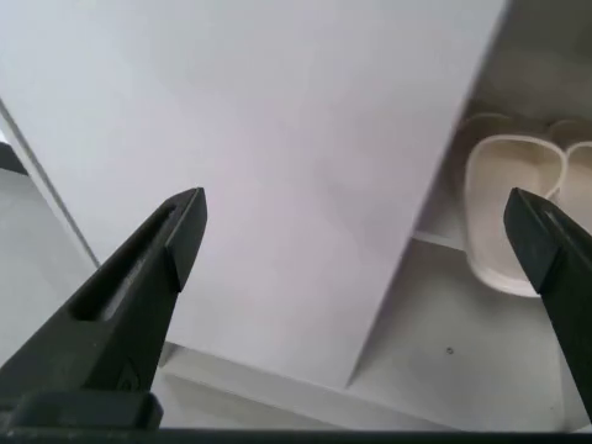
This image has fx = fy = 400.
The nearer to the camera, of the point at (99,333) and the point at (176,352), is the point at (99,333).
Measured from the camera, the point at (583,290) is 0.08 m away.
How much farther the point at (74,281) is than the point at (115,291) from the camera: 0.60 m.
